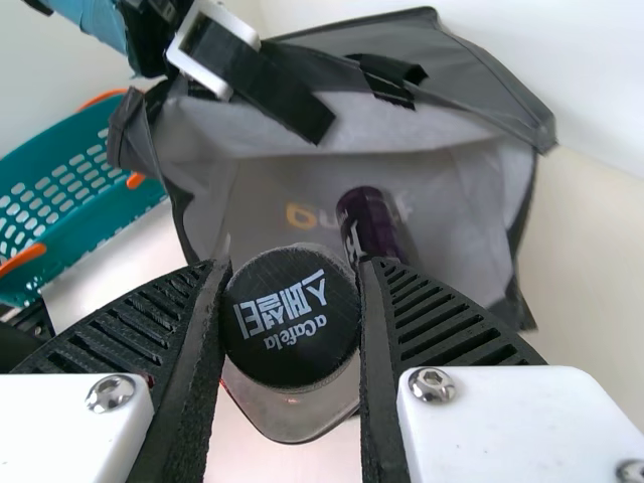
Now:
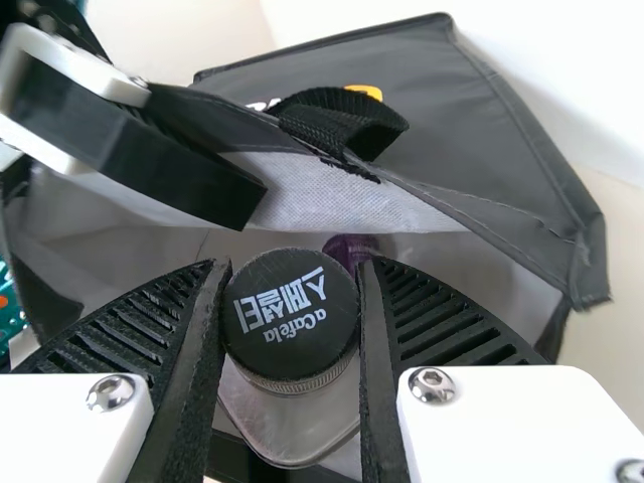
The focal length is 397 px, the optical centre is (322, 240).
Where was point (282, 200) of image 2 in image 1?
[342, 128]
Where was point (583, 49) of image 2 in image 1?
[537, 39]
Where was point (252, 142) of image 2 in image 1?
[326, 84]
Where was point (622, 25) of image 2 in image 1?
[564, 21]
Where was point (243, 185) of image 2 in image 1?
[322, 113]
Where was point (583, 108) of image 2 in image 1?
[537, 85]
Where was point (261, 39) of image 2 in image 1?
[254, 26]
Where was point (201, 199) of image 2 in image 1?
[298, 119]
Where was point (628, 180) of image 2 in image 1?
[571, 143]
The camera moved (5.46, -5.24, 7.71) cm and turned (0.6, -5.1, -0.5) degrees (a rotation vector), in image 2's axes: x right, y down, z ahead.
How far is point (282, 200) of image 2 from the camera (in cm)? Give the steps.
Match in image 1: (342, 128)
Lens distortion: small
Corrected for the turn = (342, 128) rotated by (-0.6, 5.1, 0.5) degrees = (379, 132)
Parallax in x = 379 - 282 = 97 px
Pixels from centre = 379 - 322 = 57 px
Depth = (focal length · move right - pixels from centre · move ahead) / parallax = (397 · 5.46 - 57 · 7.71) / 97 = (2167.62 - 439.47) / 97 = 1728.15 / 97 = 17.8 cm
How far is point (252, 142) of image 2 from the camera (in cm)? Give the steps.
Match in image 1: (326, 84)
Lens distortion: small
Corrected for the turn = (326, 84) rotated by (-0.6, 5.1, 0.5) degrees = (363, 88)
Parallax in x = 363 - 252 = 111 px
Pixels from centre = 363 - 322 = 41 px
Depth = (focal length · move right - pixels from centre · move ahead) / parallax = (397 · 5.46 - 41 · 7.71) / 111 = (2167.62 - 316.11) / 111 = 1851.51 / 111 = 16.7 cm
